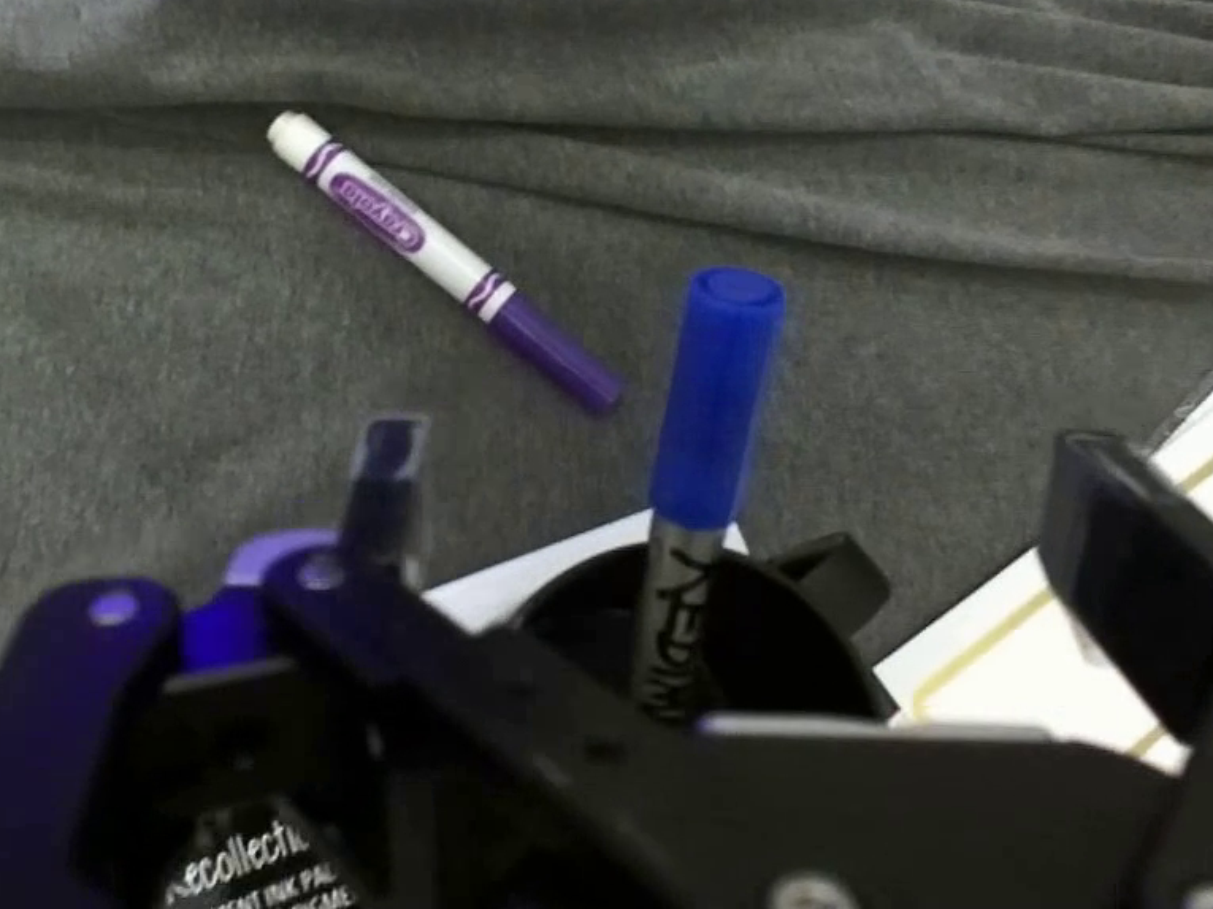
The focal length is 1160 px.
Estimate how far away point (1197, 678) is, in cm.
12.8
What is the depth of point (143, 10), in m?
0.347
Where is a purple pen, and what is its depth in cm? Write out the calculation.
Pixel: (449, 264)
Edges: (275, 122), (615, 400)
Span in pixels = √((615 − 275)² + (400 − 122)²) = 439 px
Physical span ≈ 13.7 cm
Depth = focal length × physical span ÷ span in pixels = 1160 × 13.7 ÷ 439 = 36.2 cm
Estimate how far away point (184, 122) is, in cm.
36.7
